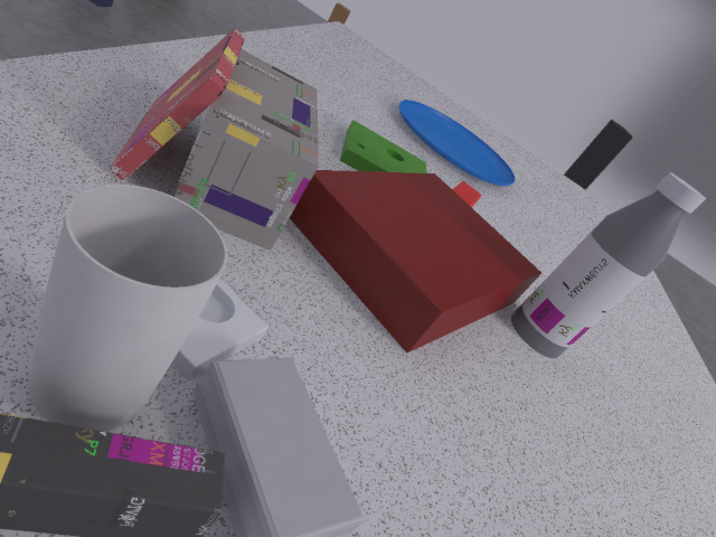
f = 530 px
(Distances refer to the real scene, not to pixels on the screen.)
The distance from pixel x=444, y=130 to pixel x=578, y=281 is 47 cm.
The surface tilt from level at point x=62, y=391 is 86 degrees.
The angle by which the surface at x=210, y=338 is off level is 0 degrees.
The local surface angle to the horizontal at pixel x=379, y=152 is 0 degrees.
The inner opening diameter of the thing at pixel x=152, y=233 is 5 cm.
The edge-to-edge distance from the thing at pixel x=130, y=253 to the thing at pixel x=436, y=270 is 16 cm.
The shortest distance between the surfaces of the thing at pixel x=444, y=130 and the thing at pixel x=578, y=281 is 27 cm.
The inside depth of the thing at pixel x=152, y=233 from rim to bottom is 8 cm.
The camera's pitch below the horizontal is 30 degrees.
